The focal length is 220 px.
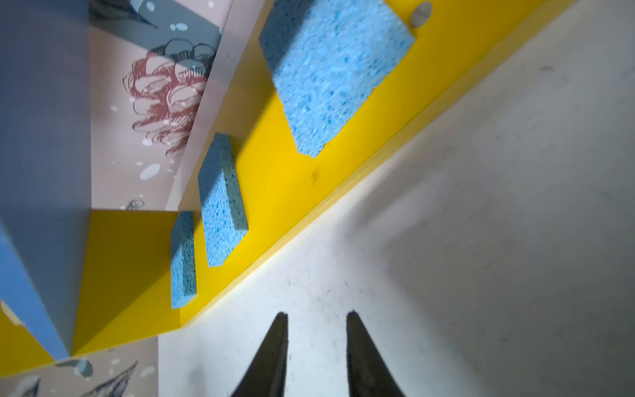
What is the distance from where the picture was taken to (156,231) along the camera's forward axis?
399 mm

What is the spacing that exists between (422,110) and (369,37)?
0.040 meters

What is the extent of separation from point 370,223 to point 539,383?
79 mm

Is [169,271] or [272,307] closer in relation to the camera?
[272,307]

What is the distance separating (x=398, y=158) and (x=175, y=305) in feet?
1.228

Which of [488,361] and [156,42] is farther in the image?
[156,42]

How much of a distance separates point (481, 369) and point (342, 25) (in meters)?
0.154

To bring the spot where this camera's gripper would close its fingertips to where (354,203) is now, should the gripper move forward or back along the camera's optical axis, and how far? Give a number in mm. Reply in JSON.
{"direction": "forward", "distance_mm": 38}

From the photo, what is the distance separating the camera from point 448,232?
0.310ft

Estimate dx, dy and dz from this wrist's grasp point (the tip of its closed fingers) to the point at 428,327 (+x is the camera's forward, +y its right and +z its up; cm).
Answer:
(0.2, 4.8, -0.3)

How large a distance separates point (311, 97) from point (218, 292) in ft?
0.730

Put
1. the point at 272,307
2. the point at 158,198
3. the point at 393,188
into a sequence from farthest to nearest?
1. the point at 158,198
2. the point at 272,307
3. the point at 393,188

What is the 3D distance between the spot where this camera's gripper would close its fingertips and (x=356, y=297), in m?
0.039

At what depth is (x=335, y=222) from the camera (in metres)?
0.143

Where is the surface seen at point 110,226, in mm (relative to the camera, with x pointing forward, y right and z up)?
(361, -333, -46)

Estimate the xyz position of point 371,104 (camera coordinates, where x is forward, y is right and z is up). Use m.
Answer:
(0.116, 0.029, 0.044)

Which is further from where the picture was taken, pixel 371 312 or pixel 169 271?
pixel 169 271

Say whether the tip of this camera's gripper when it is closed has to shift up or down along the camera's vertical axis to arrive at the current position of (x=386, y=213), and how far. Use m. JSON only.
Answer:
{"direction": "up", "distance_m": 0.042}

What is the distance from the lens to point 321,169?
5.50 inches

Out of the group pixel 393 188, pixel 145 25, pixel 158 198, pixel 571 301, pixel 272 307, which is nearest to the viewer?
pixel 571 301

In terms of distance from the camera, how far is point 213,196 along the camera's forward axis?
0.240 meters

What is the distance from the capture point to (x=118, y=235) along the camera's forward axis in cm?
36.2

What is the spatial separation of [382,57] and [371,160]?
0.044 meters

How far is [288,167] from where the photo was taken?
0.165 metres

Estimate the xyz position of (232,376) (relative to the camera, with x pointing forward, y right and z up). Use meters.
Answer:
(0.236, -0.089, -0.178)

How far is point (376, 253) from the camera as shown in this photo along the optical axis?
4.69 inches

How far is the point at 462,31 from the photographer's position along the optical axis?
0.085 metres
